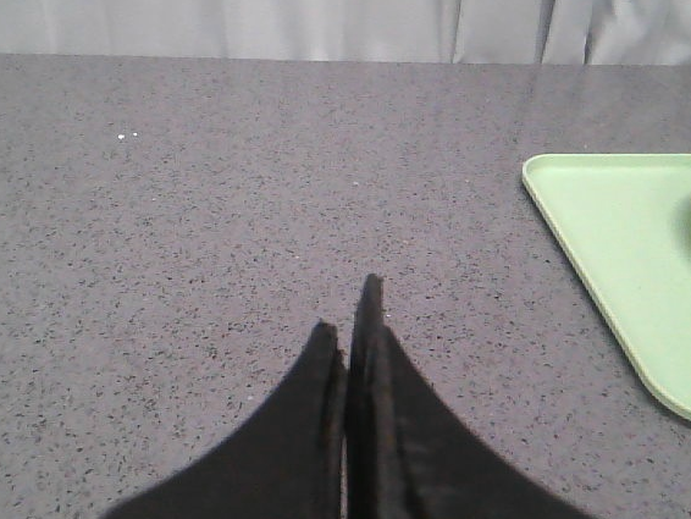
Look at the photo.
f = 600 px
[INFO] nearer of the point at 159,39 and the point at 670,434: the point at 670,434
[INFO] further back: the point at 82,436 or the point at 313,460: the point at 82,436
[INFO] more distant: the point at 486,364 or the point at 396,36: the point at 396,36
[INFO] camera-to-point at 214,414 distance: 311 millimetres
